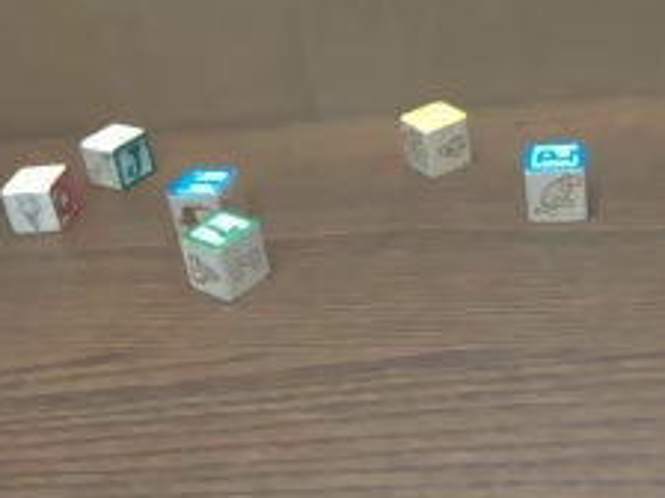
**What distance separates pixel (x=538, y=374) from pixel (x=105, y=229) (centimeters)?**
28.3 cm

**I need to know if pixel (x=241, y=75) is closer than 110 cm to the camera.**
Yep

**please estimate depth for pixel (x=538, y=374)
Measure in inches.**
15.6 in

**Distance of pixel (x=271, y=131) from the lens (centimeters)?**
65.3 cm

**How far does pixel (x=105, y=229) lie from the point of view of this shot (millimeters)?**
568 mm

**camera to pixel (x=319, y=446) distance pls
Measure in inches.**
15.1 in

